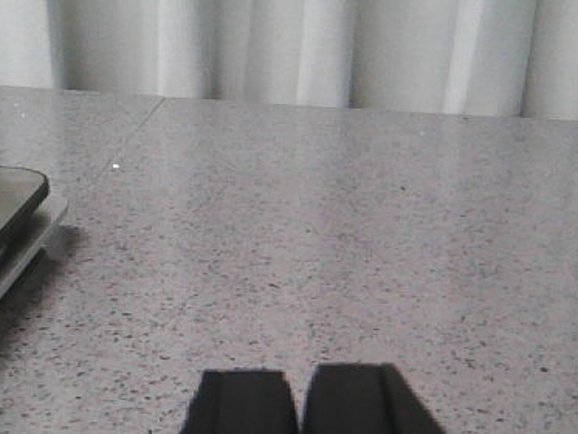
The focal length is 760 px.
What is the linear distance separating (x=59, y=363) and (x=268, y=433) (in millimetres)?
231

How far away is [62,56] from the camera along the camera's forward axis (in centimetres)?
71.6

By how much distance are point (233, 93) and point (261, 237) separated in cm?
33.5

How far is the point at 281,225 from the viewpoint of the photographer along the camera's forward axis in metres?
0.44

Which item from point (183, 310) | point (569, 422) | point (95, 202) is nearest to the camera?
point (569, 422)

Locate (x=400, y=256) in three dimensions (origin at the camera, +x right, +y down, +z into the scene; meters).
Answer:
(0.060, 0.021, 0.412)

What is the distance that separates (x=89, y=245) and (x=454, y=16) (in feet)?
1.41

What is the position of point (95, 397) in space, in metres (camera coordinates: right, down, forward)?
(-0.071, 0.067, 0.281)

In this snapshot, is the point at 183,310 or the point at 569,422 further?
the point at 183,310

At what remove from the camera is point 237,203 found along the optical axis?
0.47 meters

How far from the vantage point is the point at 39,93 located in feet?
2.31

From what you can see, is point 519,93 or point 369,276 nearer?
point 369,276

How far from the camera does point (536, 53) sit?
70.4cm

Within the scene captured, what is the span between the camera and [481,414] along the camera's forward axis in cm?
28.7

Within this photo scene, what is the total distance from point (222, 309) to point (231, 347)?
0.03m

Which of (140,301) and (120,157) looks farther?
(120,157)

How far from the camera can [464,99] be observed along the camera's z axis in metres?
0.71

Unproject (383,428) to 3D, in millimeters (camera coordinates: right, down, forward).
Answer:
(11, 25, 92)

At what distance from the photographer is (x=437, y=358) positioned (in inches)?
12.60

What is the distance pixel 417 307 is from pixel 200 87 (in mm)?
422

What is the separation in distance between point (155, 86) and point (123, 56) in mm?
41

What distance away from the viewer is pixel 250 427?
9.0 cm

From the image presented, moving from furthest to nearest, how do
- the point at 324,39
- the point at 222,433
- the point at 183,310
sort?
the point at 324,39 → the point at 183,310 → the point at 222,433
